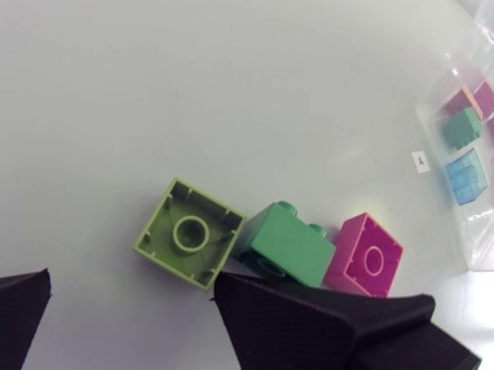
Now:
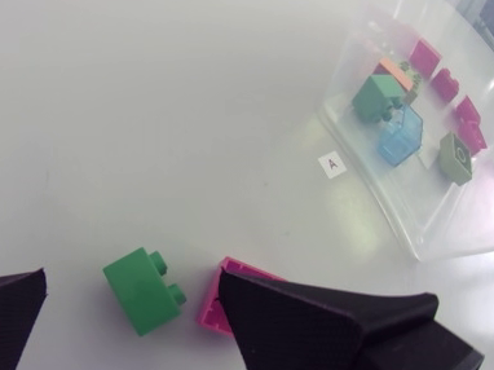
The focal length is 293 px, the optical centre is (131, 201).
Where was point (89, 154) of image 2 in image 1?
[223, 84]
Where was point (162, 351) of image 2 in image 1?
hidden
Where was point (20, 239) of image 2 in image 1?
[134, 154]
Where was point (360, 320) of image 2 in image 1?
on the gripper
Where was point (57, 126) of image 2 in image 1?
[185, 48]
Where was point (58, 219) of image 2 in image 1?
[186, 140]
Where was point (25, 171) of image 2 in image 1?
[146, 83]
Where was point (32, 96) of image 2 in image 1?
[155, 15]
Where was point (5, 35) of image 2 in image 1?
out of view
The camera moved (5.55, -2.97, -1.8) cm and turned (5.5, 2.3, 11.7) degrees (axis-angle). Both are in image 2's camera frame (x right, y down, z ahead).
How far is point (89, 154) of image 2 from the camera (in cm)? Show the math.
In image 1: (223, 84)
Lens distortion: too large to triangulate
Depth ≈ 17.0 cm
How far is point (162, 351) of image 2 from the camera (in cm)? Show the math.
In image 1: hidden, so can't triangulate
Depth ≈ 12.9 cm
